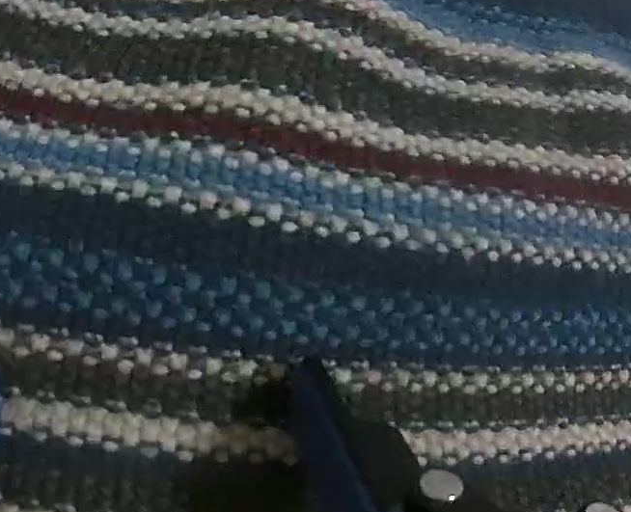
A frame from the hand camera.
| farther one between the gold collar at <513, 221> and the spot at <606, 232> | Gold collar not found. |
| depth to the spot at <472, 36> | 7 inches. |
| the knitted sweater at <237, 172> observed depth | 5 inches. |
